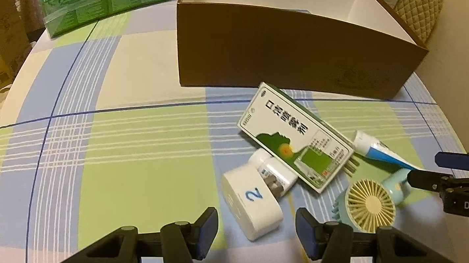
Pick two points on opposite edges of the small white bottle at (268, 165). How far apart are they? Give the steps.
Real size ≈ 4.8 cm
Edges: (254, 152), (290, 187)
Size in pixels = √((290 - 254)² + (187 - 152)²) = 50 px
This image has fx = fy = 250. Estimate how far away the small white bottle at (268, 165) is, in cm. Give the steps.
Distance = focal length × real size / size in pixels = 250 × 4.8 / 50 = 24.0 cm
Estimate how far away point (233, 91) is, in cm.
31.1
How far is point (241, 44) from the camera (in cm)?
25.6
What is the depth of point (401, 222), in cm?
25.2
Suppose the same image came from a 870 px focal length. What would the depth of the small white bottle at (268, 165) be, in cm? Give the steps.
Distance = focal length × real size / size in pixels = 870 × 4.8 / 50 = 83.5 cm
